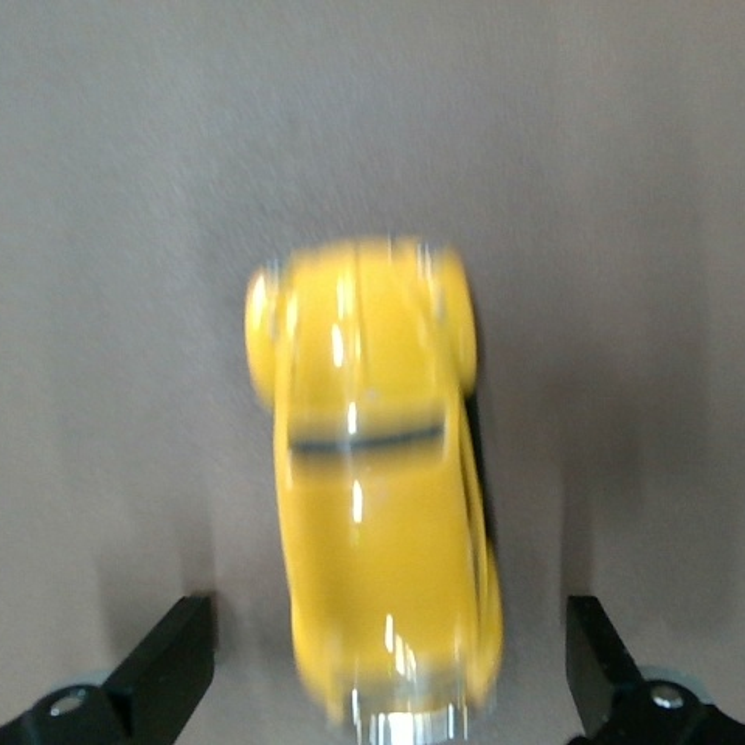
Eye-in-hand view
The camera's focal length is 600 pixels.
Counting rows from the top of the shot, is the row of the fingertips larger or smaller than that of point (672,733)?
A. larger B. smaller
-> B
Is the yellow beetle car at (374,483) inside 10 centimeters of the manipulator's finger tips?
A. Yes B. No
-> A
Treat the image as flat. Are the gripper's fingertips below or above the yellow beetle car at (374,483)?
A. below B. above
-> A
